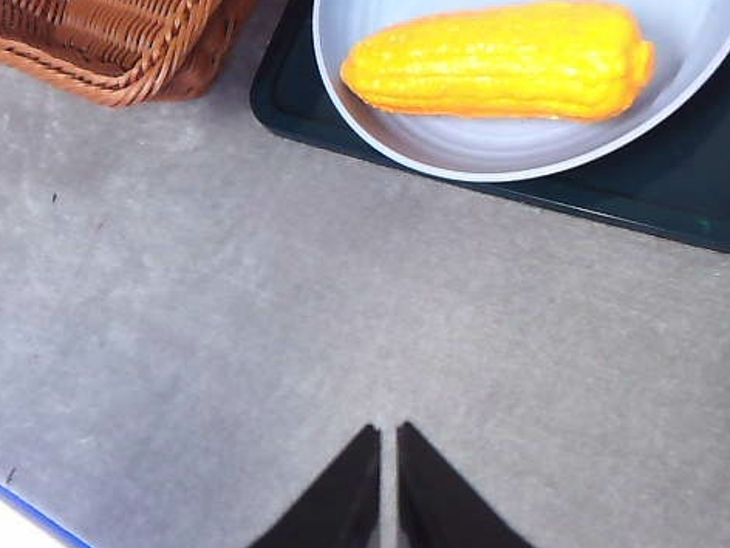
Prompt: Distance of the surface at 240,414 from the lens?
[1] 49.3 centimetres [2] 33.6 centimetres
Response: 2

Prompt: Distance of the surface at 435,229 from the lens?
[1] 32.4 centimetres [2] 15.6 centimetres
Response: 1

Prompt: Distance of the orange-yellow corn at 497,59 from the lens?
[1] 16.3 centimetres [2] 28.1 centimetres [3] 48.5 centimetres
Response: 2

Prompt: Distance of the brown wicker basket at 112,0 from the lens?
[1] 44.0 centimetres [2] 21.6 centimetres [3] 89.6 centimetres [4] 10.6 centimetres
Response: 1

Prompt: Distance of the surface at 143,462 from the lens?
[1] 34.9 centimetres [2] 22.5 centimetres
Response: 1

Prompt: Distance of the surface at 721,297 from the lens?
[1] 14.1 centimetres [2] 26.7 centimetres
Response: 2

